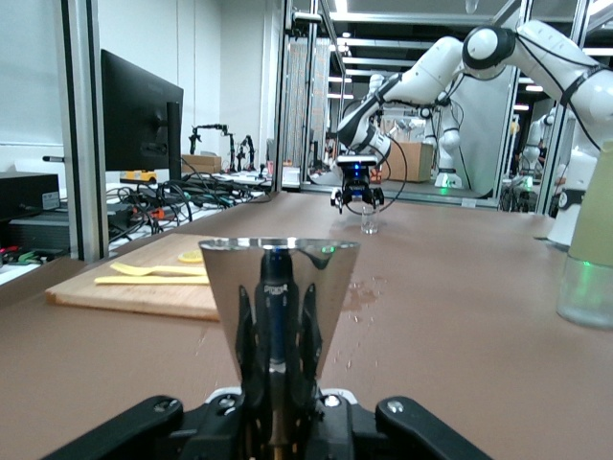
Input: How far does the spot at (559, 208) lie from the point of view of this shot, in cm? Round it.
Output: 96
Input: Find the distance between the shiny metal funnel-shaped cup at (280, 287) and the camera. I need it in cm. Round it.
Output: 9
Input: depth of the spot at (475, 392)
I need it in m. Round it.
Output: 0.32
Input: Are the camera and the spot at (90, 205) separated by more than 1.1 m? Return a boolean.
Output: False
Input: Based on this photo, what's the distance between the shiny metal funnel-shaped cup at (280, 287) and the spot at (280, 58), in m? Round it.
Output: 1.71
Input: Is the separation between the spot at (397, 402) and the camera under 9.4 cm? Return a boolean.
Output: False
